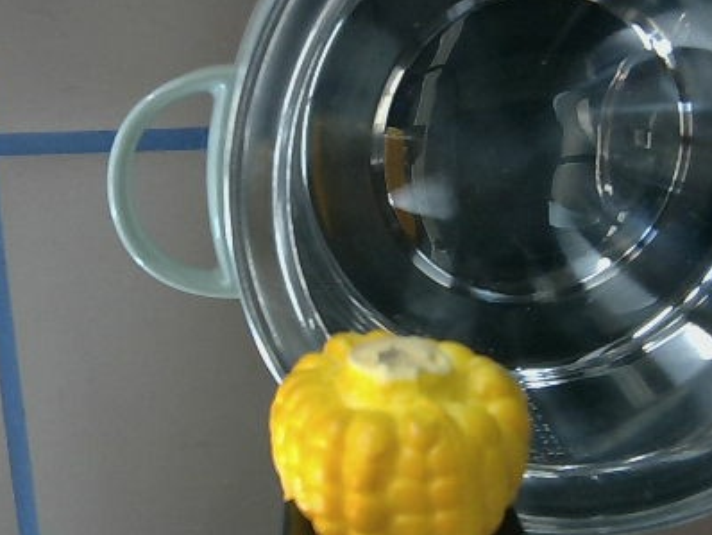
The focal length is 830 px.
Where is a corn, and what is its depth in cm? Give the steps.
Pixel: (401, 433)
Endpoints: (297, 506), (507, 506)
Span in pixels = 507 - 297 = 210 px
True span ≈ 3.6 cm
Depth = focal length × true span / span in pixels = 830 × 3.6 / 210 = 14.2 cm
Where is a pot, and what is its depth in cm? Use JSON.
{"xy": [555, 97], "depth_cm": 33.4}
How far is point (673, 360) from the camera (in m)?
0.33
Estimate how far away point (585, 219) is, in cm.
34.8
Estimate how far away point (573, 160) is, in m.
0.34
